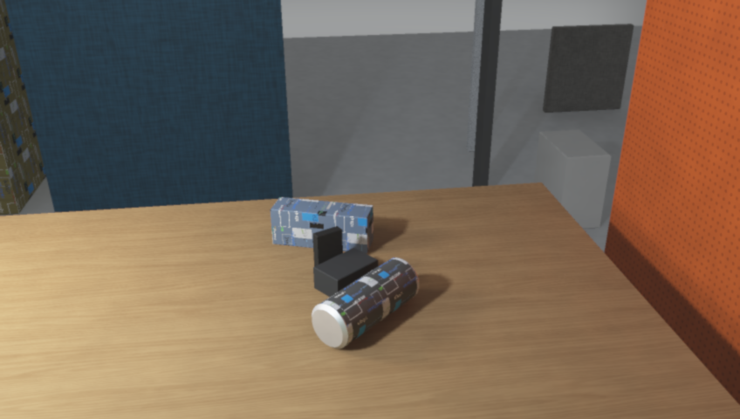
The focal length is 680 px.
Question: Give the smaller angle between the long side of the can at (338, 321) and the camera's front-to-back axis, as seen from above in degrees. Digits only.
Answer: 40

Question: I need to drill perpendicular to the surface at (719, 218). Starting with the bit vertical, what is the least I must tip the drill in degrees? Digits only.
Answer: 90

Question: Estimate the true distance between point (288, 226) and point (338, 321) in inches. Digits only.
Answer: 10

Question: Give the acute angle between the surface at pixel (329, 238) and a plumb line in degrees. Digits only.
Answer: 1

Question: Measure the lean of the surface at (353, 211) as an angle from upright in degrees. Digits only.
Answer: 90

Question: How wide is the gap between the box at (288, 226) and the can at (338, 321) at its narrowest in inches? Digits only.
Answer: 4

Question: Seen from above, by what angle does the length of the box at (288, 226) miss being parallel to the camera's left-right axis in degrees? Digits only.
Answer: 12

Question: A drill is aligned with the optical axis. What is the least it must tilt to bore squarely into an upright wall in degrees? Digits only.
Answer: 26

